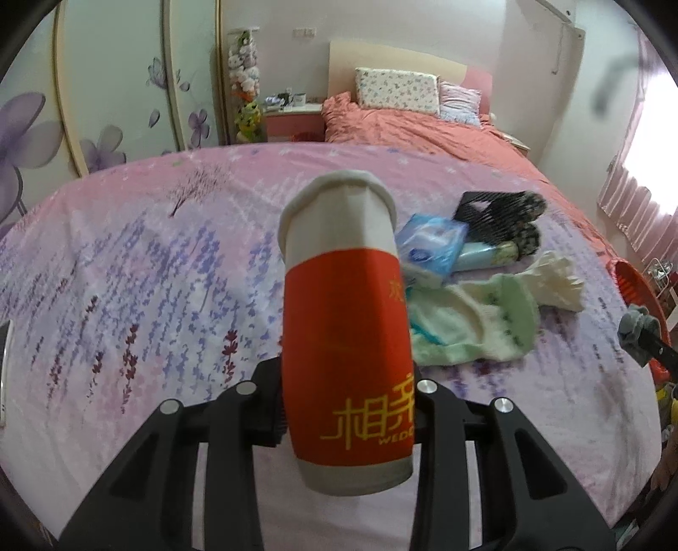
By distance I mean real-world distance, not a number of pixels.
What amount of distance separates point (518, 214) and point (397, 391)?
24.5 centimetres

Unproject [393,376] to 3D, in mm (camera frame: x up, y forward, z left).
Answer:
(-26, 64, -15)

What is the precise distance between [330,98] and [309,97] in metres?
0.296

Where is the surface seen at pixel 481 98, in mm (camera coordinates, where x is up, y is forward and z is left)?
(1577, 1637, -1275)

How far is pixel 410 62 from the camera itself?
1470mm

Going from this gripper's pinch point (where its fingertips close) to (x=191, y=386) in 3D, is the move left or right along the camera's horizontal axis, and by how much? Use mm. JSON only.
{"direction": "left", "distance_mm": 90}

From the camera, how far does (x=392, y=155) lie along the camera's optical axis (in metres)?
0.374

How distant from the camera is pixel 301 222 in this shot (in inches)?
3.48

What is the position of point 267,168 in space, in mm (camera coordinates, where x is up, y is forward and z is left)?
(145, 318, 94)

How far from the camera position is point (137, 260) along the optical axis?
0.649 ft

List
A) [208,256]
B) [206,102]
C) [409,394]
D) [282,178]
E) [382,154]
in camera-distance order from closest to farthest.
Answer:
[409,394], [208,256], [282,178], [382,154], [206,102]

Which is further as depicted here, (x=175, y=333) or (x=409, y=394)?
(x=175, y=333)

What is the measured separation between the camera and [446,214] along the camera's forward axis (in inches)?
10.67

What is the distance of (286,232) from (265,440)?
0.073m

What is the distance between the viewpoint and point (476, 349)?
15.1 cm

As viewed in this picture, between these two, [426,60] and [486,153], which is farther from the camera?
[426,60]

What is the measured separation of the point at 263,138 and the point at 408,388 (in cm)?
214.6

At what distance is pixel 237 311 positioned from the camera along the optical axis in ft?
0.564

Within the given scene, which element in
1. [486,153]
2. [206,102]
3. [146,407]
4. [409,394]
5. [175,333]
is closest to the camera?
[409,394]

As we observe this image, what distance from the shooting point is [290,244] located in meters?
0.090

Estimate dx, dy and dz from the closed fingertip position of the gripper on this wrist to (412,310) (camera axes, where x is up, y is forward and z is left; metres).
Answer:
(0.012, 0.046, -0.053)

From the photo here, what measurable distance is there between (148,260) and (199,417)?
199 mm

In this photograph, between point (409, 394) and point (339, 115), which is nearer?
point (409, 394)

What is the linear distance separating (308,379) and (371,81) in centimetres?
204.1

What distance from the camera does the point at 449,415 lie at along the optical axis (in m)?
0.061

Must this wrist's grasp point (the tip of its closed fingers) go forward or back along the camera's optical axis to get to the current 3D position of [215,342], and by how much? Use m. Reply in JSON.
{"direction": "forward", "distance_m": 0.024}

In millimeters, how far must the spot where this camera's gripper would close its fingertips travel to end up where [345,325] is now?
65
